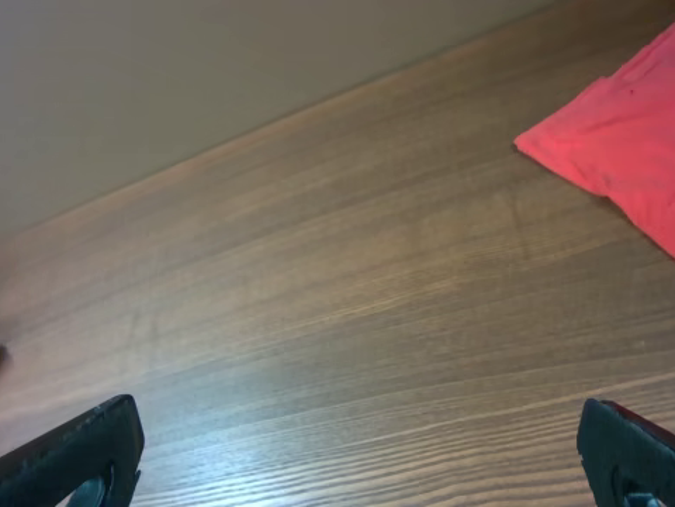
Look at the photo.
[INFO] far object the spot at pixel (152, 449) vs the spot at pixel (49, 248): The spot at pixel (49, 248)
[INFO] depth at the spot at pixel (477, 220): 46 centimetres
[INFO] the spot at pixel (342, 285) camera distance: 49 centimetres
[INFO] measured depth of the spot at pixel (94, 226): 77 centimetres
[INFO] front-most of the spot at pixel (179, 316), the spot at pixel (251, 455): The spot at pixel (251, 455)
[INFO] distance between the spot at pixel (251, 455) and the spot at pixel (477, 220): 31 centimetres
